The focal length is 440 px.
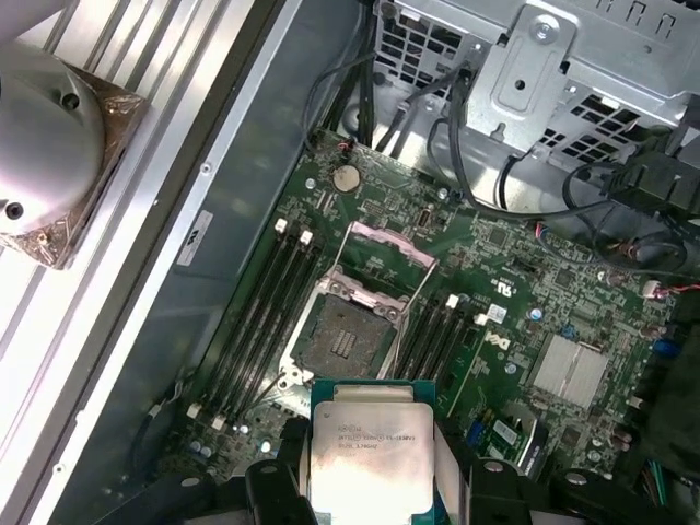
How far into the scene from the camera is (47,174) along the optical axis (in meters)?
0.31

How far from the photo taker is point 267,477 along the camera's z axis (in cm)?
10.5

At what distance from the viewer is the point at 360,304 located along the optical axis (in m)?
0.32

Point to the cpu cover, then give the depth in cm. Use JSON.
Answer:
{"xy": [416, 256], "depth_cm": 32.4}

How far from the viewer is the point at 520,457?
0.821ft

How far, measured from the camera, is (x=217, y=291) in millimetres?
293

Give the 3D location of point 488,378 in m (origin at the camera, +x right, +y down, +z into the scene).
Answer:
(0.105, 0.083, 0.322)

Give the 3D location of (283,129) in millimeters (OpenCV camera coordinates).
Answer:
(-40, -87, 273)

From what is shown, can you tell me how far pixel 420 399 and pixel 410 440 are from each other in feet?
0.05

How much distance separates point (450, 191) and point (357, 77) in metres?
0.12

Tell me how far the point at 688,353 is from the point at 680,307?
4.6cm

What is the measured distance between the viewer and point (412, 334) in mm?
321

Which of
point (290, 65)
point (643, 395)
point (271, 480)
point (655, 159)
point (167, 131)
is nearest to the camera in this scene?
point (271, 480)

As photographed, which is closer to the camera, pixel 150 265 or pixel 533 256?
pixel 150 265

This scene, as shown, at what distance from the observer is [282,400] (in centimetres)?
32.2

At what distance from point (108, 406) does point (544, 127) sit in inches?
10.52

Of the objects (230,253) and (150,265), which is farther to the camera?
(230,253)

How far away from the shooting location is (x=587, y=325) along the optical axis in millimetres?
323
